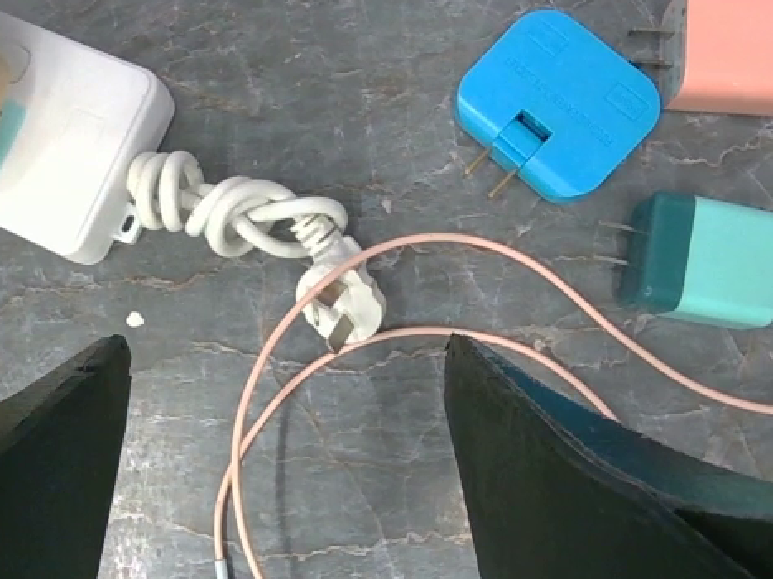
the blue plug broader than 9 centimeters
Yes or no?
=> no
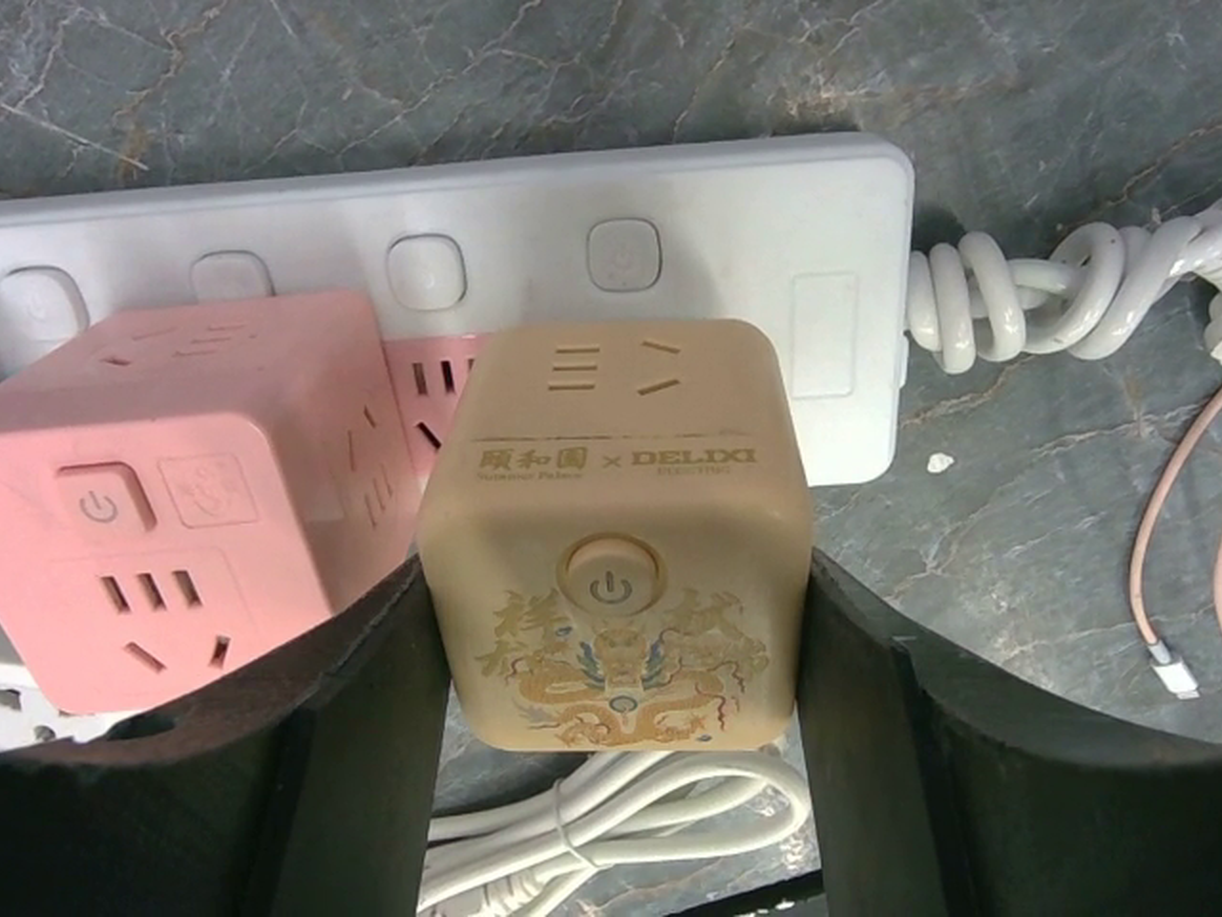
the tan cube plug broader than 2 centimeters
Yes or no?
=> yes
